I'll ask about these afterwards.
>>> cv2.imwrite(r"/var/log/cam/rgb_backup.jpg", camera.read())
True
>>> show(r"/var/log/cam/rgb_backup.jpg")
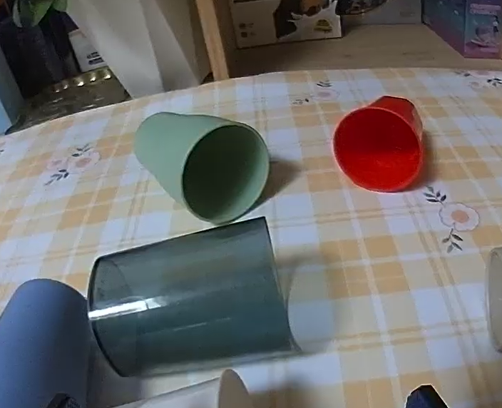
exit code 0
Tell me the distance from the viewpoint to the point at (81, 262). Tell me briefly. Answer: 0.308 m or so.
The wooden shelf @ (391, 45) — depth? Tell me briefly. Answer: 0.636 m.
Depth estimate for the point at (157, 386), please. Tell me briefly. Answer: Around 0.217 m.
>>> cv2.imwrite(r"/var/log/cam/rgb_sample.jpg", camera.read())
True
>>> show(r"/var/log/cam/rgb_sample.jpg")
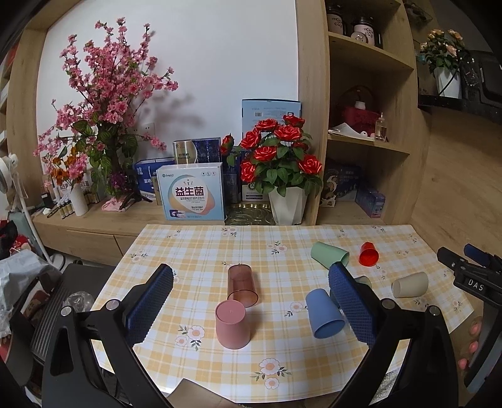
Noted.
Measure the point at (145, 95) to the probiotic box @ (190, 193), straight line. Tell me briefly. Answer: Looks like 0.526 m.
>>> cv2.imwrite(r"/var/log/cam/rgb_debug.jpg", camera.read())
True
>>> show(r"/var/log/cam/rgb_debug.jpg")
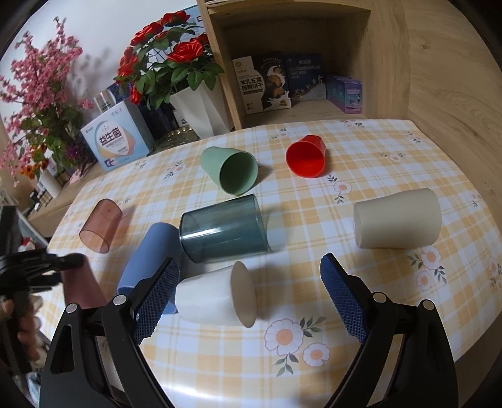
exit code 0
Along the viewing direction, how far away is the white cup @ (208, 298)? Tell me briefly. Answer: Somewhere near 0.150 m.
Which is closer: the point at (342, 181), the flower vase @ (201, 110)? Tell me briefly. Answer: The point at (342, 181).
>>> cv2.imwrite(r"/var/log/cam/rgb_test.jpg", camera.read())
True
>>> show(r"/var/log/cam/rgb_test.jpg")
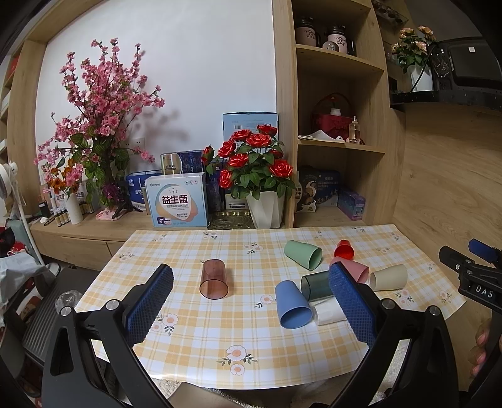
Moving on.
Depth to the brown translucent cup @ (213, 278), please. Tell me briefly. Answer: 0.423 m from the camera.
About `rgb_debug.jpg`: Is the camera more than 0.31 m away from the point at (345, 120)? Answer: Yes
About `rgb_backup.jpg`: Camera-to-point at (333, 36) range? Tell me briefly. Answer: Somewhere near 0.683 m.
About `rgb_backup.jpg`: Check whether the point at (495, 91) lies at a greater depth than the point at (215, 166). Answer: Yes
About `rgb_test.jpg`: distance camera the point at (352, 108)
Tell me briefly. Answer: Estimated at 0.837 m.
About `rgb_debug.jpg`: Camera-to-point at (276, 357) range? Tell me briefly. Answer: Around 0.147 m.
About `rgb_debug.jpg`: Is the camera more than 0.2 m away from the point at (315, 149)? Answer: Yes
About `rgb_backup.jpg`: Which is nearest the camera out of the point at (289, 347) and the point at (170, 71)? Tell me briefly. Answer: The point at (289, 347), I think.
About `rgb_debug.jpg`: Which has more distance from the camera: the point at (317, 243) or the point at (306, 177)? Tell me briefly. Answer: The point at (306, 177) is further.
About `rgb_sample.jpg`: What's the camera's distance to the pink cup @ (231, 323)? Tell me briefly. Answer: I'd estimate 0.276 m.
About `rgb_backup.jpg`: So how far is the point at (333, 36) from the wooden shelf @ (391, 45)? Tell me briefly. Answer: Estimated: 0.098 m.
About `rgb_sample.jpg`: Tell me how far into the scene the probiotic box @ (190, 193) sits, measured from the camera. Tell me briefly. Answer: Approximately 0.762 m.
